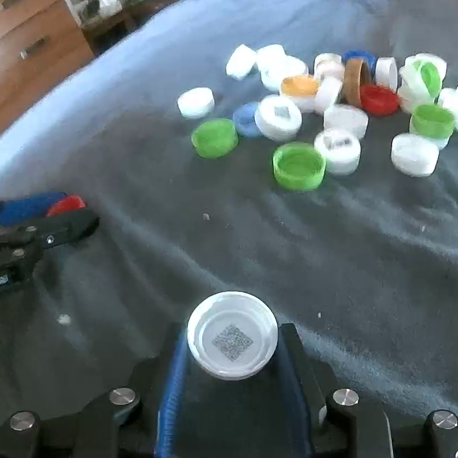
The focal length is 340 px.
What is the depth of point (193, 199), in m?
0.199
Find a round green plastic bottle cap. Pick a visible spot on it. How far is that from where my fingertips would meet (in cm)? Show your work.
Where the fingertips would meet: at (229, 338), depth ≈ 12.9 cm
Round green plastic bottle cap: at (213, 139), depth ≈ 21.3 cm
Ahead = object depth − fingertip depth = 21.3 − 12.9 = 8.4 cm
Right of the fingertips ≈ -1.0 cm
Down from the fingertips ≈ -10.6 cm
Total distance = √(ahead² + right² + down²) = √(8.4² + (-1.0)² + (-10.6)²) = 13.6 cm
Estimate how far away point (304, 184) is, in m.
0.181
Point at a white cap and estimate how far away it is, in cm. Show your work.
Position in the image: (232, 327)
Edge pixels: (200, 366), (264, 303)
Apparent size = √((264 − 200)² + (366 − 303)²) = 90 px
True size ≈ 3.1 cm
Depth = focal length × true size ÷ apparent size = 340 × 3.1 ÷ 90 = 11.7 cm
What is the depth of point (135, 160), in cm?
23.9
